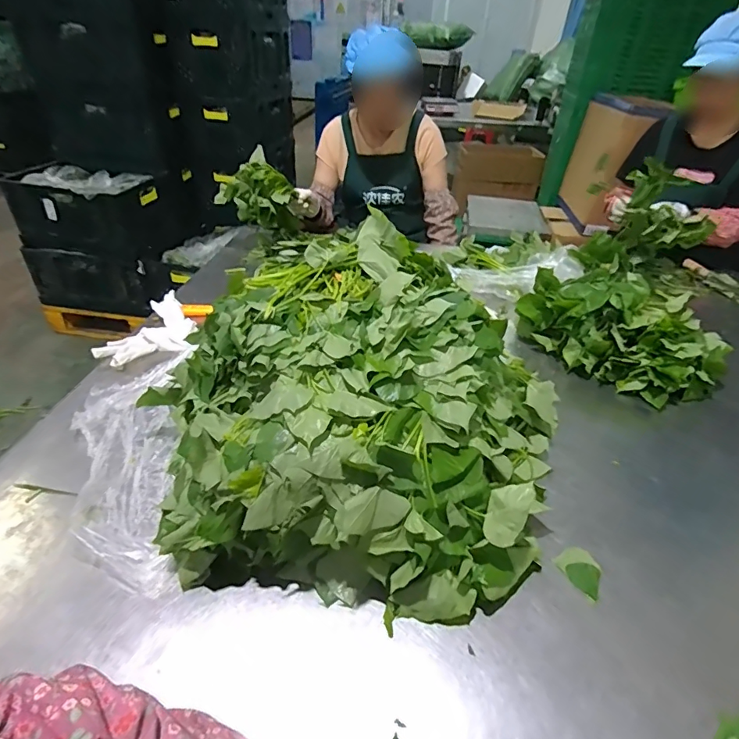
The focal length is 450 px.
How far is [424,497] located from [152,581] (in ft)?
1.073

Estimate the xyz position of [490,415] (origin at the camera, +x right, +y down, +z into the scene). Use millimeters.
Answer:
(156, 60, 584)

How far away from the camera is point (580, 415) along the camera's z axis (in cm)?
83.5

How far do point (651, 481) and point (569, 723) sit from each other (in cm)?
40.9

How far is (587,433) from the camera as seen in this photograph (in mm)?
795

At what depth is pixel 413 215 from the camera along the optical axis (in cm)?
157.8

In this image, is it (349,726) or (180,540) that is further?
(180,540)

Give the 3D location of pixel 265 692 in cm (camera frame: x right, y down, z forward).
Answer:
(-10.6, 32.7, 45.8)

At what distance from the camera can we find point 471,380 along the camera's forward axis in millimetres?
558

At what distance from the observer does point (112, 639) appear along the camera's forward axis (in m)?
0.475

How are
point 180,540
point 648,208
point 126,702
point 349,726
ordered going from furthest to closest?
point 648,208, point 180,540, point 349,726, point 126,702

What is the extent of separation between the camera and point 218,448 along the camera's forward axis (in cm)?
52.5

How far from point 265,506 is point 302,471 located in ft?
0.181

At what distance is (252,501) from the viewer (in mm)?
489

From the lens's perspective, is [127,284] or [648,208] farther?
[127,284]

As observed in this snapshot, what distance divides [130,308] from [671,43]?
2.621 m

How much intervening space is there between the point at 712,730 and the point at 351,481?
41.8 cm

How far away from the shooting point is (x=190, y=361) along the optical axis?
67.0 centimetres

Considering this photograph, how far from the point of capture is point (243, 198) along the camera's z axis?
1.198 meters

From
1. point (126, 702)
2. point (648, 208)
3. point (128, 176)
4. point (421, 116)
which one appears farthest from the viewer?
point (128, 176)

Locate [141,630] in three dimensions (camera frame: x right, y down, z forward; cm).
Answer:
(-24.6, 28.0, 48.7)

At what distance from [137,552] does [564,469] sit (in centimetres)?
61.0

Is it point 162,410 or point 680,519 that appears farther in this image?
point 162,410
